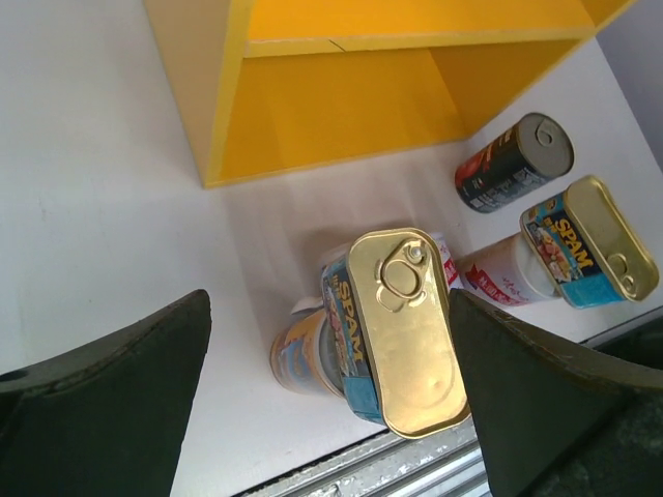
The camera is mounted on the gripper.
Depth difference? the surface at 114,49 vs. the surface at 326,41. In millimeters, please. Reply in plain English.
Roughly 150 mm farther from the camera.
What's the distance between the surface at 336,456 and the surface at 114,49? In millimeters, please. Reply in plain English.
Roughly 442 mm.
Depth comparison between the surface at 336,456 and the surface at 337,342: which is farther? Reply in plain English.
That's the surface at 336,456.
What's the camera depth reading for the surface at 440,211? In millimeters, please. Reply in plain English.
I'd estimate 475 mm.
